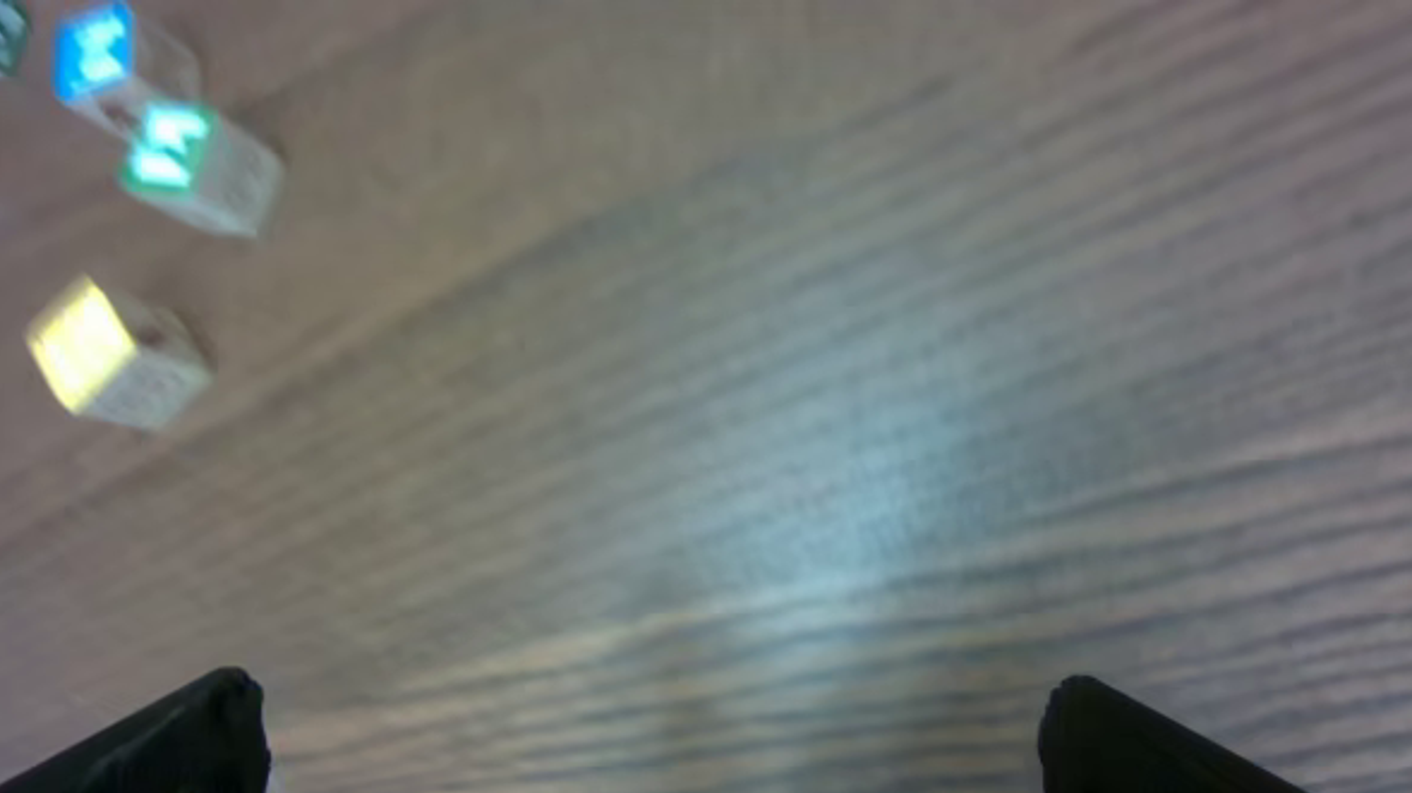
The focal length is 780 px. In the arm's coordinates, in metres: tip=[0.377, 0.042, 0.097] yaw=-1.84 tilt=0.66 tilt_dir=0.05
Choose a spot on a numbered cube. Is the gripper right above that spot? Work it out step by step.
Numbered cube: pixel (116, 355)
Going straight down, the gripper lands at: (773, 647)
Gap right in the image ≈ -0.191 m
Gap up in the image ≈ 0.081 m
Image right, in the arm's axes = (cos(yaw), sin(yaw)) = (cos(-1.84), sin(-1.84)) = (-0.266, -0.964)
Image up, in the arm's axes = (-sin(yaw), cos(yaw)) = (0.964, -0.266)
Move = gap right · image right + gap up · image up = -0.191 · (-0.266, -0.964) + 0.081 · (0.964, -0.266) = (0.129, 0.163) m
Target = tip + move = (0.377, 0.042) + (0.129, 0.163) = (0.506, 0.205) m
Distance to move = √(0.129² + 0.163²) = 0.208 m
Lined up (within 0.02 m)? 0.208 ≥ 0.02, so no
